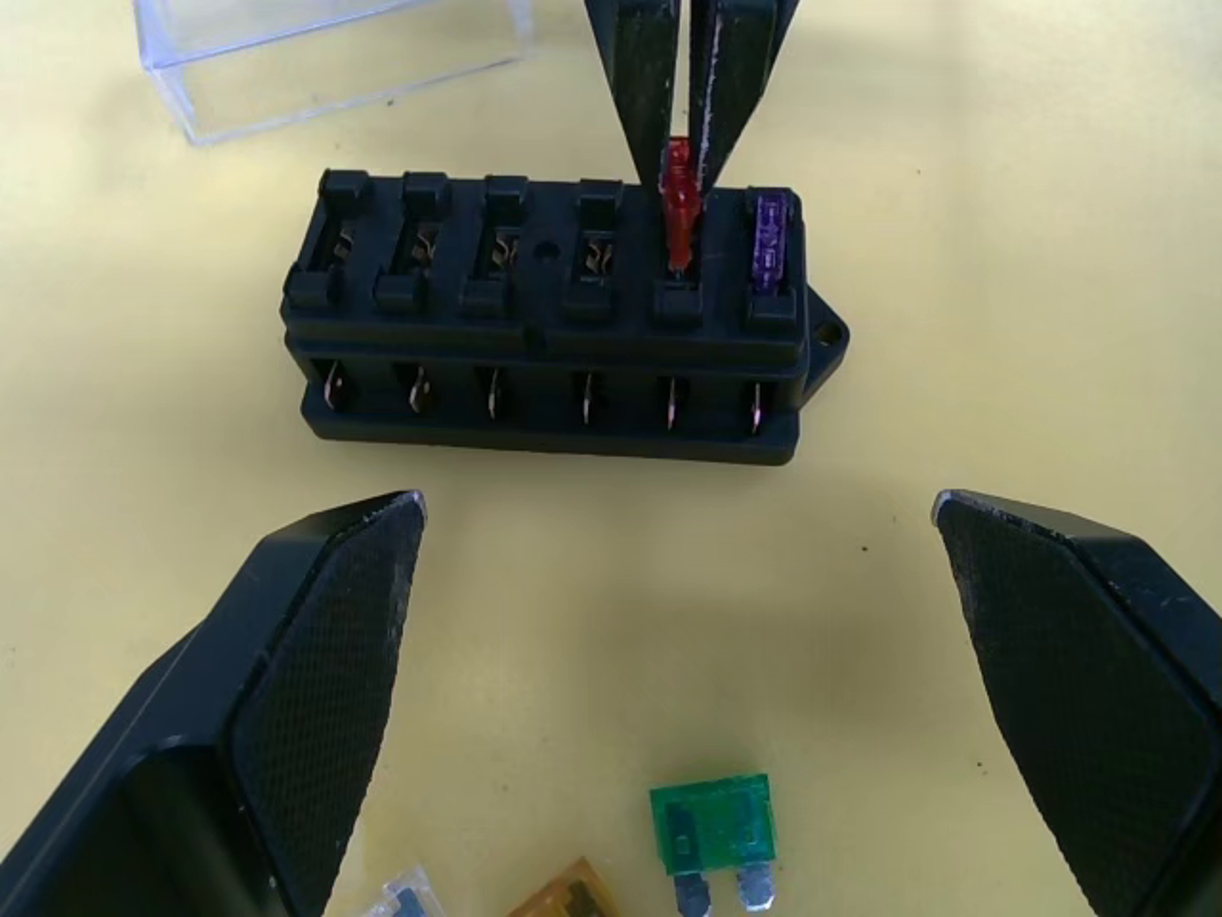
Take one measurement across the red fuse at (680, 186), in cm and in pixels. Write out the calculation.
True size ≈ 2.0 cm
Edges: (675, 136), (688, 265)
Size in the image = √((688 - 675)² + (265 - 136)²) = 130 px
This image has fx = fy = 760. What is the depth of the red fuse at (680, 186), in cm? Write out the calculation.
Depth = focal length · true size / size in the image = 760 · 2.0 / 130 = 11.7 cm
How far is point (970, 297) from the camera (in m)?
0.149
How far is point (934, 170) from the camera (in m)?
0.164
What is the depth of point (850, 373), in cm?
14.3
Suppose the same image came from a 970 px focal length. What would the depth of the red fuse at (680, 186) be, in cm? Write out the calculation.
Depth = focal length · true size / size in the image = 970 · 2.0 / 130 = 14.9 cm
